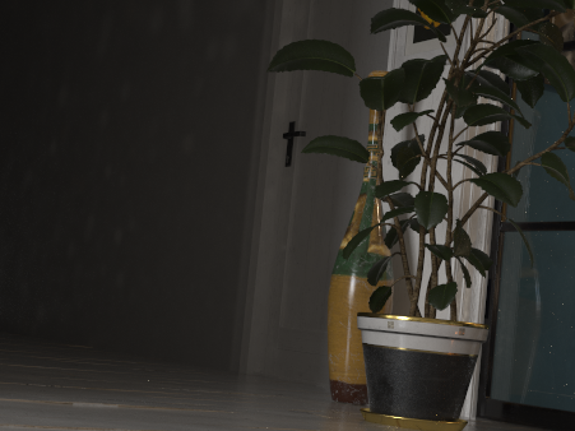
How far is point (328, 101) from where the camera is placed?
5077mm

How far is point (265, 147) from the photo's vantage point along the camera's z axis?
527cm

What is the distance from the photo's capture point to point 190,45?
5873mm

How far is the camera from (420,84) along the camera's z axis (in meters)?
3.22

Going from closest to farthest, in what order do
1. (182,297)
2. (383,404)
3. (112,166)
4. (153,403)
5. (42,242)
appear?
(153,403)
(383,404)
(182,297)
(112,166)
(42,242)

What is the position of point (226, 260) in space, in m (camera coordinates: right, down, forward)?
(-0.29, 0.21, 5.33)

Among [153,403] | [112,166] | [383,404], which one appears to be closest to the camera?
[153,403]

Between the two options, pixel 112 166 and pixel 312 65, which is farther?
pixel 112 166

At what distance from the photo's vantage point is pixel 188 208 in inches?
223

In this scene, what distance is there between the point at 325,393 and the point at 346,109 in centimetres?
134

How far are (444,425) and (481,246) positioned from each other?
962 millimetres

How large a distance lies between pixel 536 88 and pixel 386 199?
57cm

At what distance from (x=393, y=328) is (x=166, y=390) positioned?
2.58ft

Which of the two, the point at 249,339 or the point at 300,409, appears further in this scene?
the point at 249,339

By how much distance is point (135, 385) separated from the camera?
3490 millimetres

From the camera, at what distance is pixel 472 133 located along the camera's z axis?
12.6 ft

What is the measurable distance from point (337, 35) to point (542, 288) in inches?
72.5

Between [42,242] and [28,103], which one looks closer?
[42,242]

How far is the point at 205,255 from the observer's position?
5.48 meters

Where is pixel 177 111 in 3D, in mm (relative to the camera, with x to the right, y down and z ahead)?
(-575, -543, 5888)

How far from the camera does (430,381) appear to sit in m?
3.02

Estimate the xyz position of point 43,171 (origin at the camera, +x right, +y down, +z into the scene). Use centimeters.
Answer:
(-157, -29, 719)

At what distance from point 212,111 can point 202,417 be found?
3.12 m
